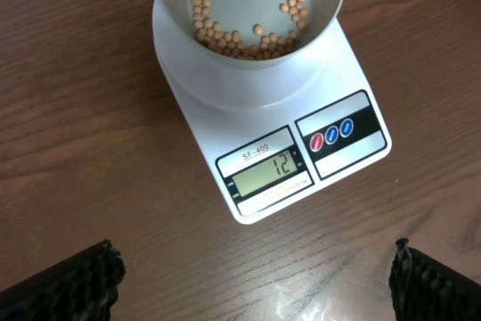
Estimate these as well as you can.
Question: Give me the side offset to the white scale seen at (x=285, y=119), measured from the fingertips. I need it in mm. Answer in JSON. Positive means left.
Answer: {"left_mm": -22}

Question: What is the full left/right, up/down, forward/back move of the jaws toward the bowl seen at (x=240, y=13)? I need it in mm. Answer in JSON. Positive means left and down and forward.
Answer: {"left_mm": 14, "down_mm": -76, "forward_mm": 177}

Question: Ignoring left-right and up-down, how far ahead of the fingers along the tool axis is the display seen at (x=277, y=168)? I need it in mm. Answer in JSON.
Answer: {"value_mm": 143}

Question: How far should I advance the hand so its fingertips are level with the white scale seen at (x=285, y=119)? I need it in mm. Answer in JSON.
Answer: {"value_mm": 159}

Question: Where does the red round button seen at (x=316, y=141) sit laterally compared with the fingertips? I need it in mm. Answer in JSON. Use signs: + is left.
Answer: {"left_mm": -49}

